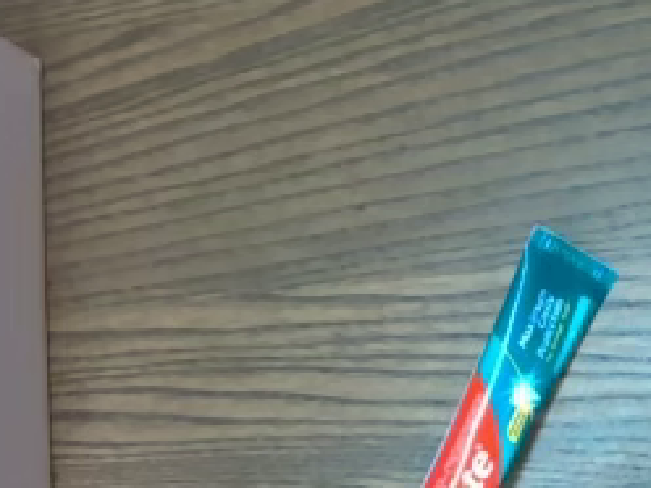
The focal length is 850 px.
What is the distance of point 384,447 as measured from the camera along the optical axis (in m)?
0.29

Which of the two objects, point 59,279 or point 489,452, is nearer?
point 489,452

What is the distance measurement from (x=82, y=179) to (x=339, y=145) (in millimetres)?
112

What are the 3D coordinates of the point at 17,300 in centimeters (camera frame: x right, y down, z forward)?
(-11.2, 2.1, 34.6)

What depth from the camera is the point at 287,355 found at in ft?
1.02

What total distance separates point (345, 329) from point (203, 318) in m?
0.06

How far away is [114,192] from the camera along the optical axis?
36.1 centimetres

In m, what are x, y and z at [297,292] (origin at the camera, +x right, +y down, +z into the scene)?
(-0.009, 0.018, 0.315)

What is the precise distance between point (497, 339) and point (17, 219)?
0.654 feet

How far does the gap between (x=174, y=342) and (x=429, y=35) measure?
0.486 feet

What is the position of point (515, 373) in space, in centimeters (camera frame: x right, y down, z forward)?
(5.8, 4.0, 25.5)

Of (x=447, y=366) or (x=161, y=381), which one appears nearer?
(x=447, y=366)

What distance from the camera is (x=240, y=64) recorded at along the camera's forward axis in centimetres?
35.3

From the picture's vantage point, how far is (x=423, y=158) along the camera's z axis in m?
0.31

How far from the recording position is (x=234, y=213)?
0.34 meters

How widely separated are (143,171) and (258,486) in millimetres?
134

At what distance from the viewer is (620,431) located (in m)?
0.26

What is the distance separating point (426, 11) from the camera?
0.32 metres

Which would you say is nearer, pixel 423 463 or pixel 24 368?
pixel 423 463

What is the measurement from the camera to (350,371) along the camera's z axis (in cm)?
29.9

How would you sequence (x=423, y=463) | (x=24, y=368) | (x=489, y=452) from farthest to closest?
1. (x=24, y=368)
2. (x=423, y=463)
3. (x=489, y=452)

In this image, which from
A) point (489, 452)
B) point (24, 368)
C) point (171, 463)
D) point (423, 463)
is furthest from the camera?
point (24, 368)

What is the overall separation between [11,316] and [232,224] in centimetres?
8.6
